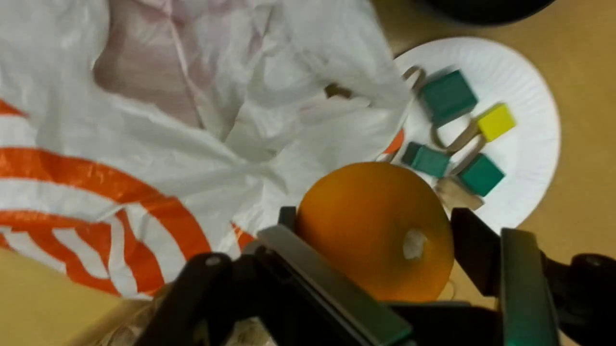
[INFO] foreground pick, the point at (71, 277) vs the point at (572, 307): The point at (572, 307)
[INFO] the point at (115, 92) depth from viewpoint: 34.5 centimetres
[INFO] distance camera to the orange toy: 14.3 centimetres
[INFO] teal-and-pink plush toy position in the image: No teal-and-pink plush toy visible
